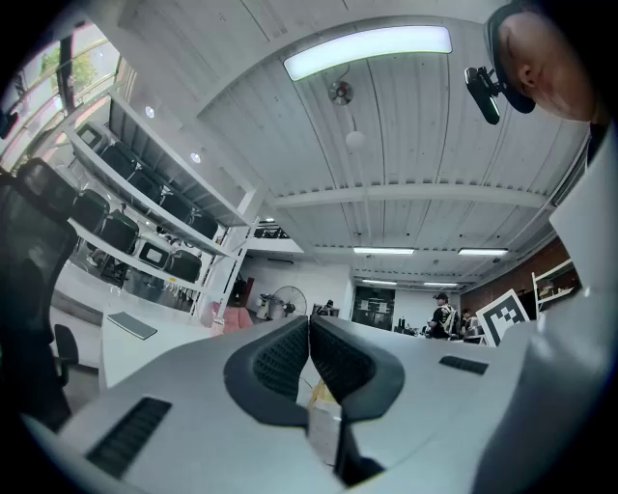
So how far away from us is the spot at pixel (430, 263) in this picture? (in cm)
About 392.3 cm from the camera.
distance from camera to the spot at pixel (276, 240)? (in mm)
Somewhere near 5530 mm.
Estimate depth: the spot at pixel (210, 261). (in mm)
Its depth is about 1854 mm.
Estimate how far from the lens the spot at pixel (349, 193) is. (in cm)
It's roughly 221.3 cm from the lens.
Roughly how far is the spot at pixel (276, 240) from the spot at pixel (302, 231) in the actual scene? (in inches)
About 75.1 in.
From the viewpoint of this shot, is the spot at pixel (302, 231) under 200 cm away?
No.
